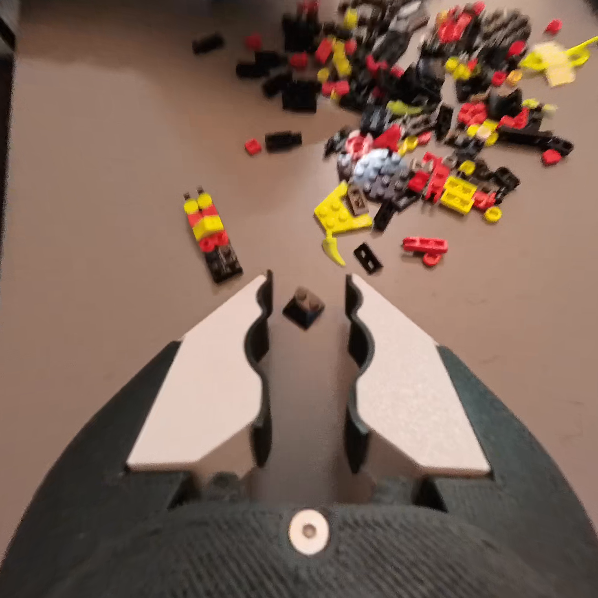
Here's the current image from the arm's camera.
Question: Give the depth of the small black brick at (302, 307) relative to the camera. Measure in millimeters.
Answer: 167 mm

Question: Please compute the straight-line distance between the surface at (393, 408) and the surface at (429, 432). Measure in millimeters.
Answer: 9 mm

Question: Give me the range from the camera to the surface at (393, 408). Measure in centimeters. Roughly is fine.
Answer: 7 cm

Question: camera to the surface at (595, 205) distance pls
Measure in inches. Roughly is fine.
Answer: 7 in

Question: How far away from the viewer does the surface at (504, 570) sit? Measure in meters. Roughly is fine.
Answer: 0.04 m

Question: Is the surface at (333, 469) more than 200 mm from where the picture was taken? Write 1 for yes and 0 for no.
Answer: 0

